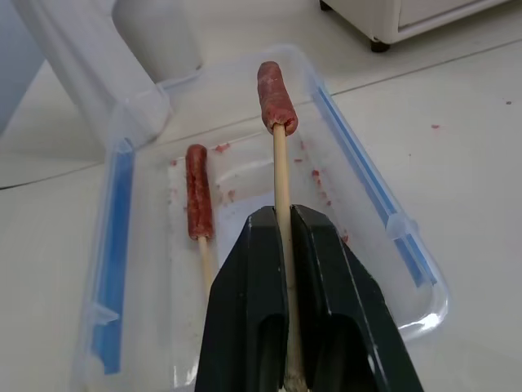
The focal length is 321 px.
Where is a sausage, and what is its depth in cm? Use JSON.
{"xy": [277, 98], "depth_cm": 13.2}
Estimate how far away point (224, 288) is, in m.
0.065
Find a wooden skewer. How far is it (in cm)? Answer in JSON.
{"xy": [282, 176], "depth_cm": 10.4}
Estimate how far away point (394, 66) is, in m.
0.283
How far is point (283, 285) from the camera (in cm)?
6.2
